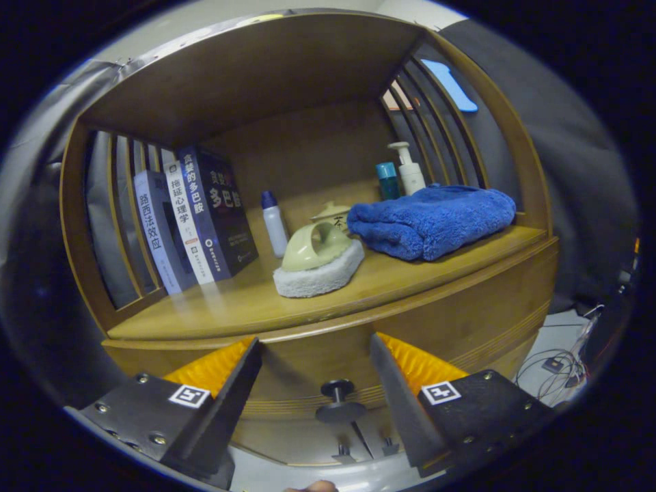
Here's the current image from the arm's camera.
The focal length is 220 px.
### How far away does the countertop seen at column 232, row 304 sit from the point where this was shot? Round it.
Roughly 8 in from the viewpoint.

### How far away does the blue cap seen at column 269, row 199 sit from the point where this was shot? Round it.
Roughly 15 in from the viewpoint.

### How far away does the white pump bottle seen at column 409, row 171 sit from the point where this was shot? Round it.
Roughly 15 in from the viewpoint.

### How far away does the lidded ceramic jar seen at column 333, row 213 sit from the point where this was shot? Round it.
Roughly 14 in from the viewpoint.

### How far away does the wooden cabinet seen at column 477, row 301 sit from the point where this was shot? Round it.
Roughly 6 in from the viewpoint.

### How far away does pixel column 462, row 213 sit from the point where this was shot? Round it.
Roughly 7 in from the viewpoint.

